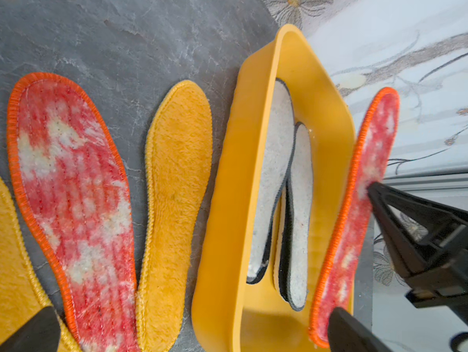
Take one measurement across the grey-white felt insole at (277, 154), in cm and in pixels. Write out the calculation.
Physical size ≈ 23.6 cm
Endpoints: (260, 272), (287, 88)
Size in pixels = √((287 − 260)² + (272 − 88)²) = 186 px
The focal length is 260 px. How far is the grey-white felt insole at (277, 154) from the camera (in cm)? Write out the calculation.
Depth = focal length × physical size / size in pixels = 260 × 23.6 / 186 = 33.0 cm
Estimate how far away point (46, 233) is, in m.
0.17
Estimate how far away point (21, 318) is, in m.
0.15
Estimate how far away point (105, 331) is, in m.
0.18
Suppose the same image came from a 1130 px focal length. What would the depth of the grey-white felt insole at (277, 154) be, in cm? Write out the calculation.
Depth = focal length × physical size / size in pixels = 1130 × 23.6 / 186 = 143.4 cm
